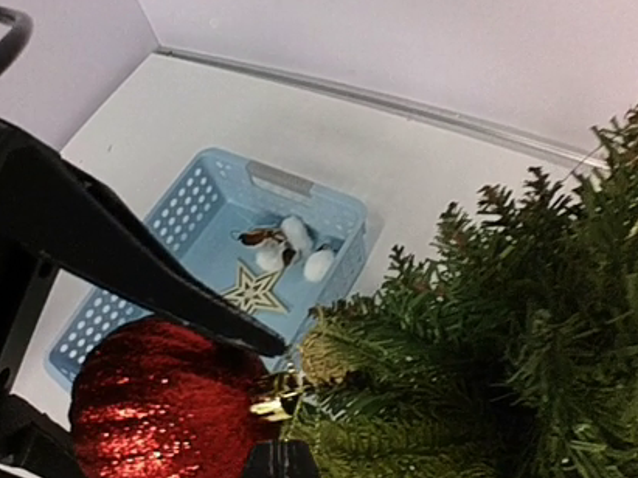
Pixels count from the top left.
In pixel coordinates, is x of the red glitter ball located at (166,430) minus x of the tree located at (629,362) negative or positive?
negative

Approaching the tree located at (629,362) to sweep it apart from the red glitter ball located at (166,430): come at it from the left or right, in camera terms?
left

